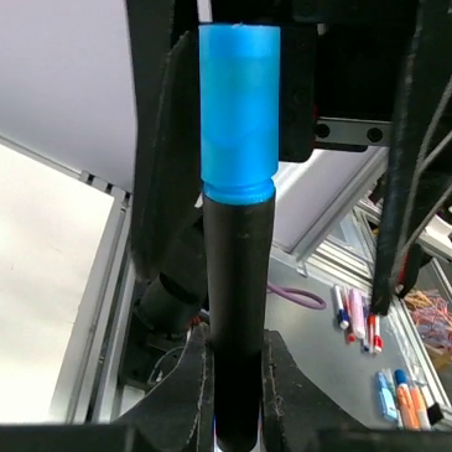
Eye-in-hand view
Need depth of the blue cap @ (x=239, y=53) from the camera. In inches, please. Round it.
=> 4 inches
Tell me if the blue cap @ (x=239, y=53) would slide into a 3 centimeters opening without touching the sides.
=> yes
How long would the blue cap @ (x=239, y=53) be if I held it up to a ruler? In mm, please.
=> 35 millimeters
